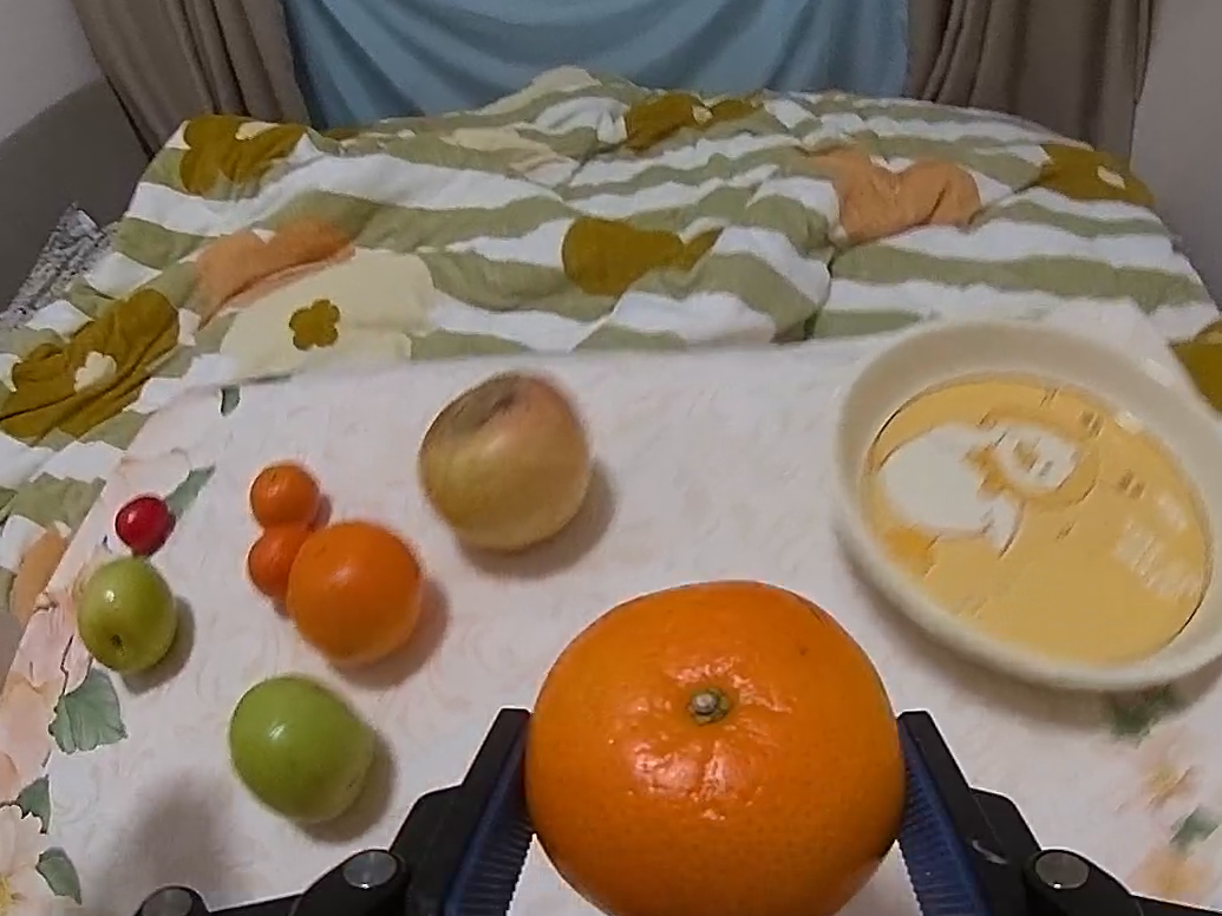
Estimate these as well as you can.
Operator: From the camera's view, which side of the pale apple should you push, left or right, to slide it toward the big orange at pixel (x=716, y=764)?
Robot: Left.
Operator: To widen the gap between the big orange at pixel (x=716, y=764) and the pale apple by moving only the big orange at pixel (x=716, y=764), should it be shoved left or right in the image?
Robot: Right.
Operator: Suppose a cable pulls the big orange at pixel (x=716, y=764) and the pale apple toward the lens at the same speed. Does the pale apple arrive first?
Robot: No.
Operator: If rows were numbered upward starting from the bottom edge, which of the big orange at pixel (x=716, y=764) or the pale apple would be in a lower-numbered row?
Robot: The big orange.
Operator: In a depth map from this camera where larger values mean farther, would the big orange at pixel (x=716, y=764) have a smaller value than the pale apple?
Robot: Yes.
